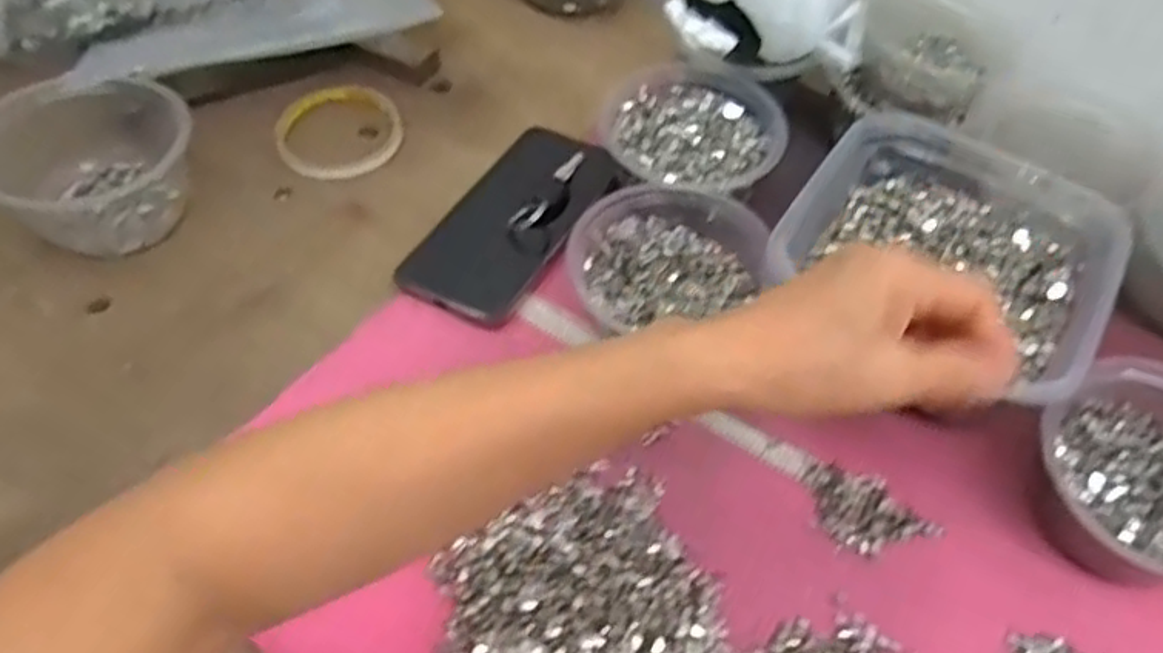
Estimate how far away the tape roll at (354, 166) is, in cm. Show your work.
Edge pixels: (273, 132), (403, 132)
Real size ≈ 9.0 cm
Size in the image = 403 - 273 = 130 px
Focal length ≈ 880 px
Distance = focal length · real size / size in the image = 880 · 9.0 / 130 = 60.9 cm
